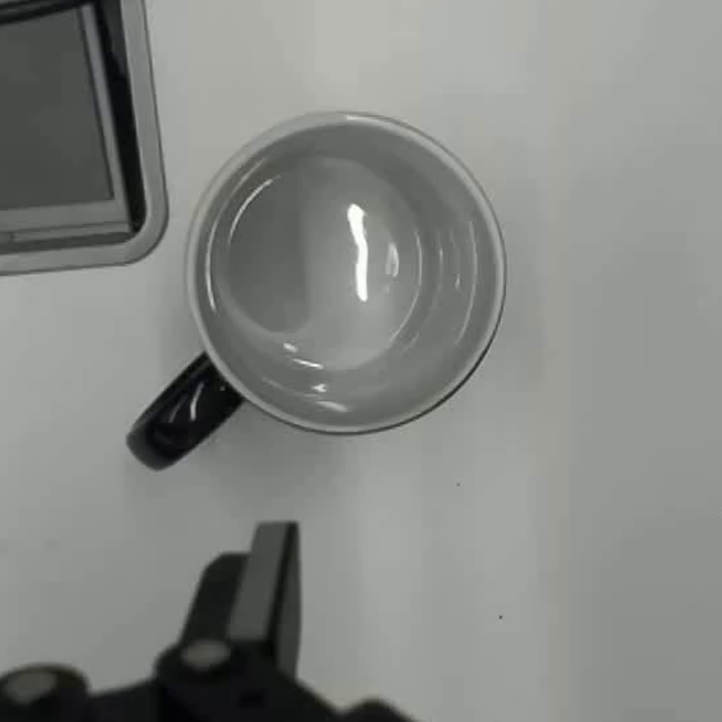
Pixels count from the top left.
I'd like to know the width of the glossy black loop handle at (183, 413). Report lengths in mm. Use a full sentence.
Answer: Width-wise, the glossy black loop handle at (183, 413) comes in at 18 millimetres.
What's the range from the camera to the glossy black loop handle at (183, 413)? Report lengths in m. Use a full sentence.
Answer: In camera coordinates, the glossy black loop handle at (183, 413) has a depth of 0.258 metres.
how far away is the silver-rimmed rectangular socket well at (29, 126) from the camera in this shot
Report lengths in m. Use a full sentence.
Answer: In this image, the depth of the silver-rimmed rectangular socket well at (29, 126) is roughly 0.327 metres.
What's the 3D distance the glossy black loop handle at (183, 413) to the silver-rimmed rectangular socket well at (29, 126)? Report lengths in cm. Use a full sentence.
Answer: Measured in 3D, the distance from the glossy black loop handle at (183, 413) to the silver-rimmed rectangular socket well at (29, 126) is 13.7 centimetres.
